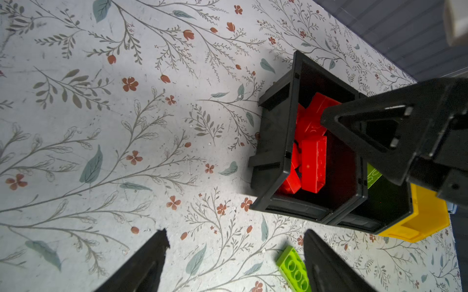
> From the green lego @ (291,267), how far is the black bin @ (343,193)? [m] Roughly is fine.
0.12 metres
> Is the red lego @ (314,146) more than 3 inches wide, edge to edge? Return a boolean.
False
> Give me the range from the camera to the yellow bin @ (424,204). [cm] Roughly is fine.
30 centimetres
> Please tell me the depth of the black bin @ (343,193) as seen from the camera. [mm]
209 millimetres
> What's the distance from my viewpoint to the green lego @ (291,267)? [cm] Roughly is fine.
22 centimetres
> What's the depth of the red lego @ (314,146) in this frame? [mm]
207 millimetres
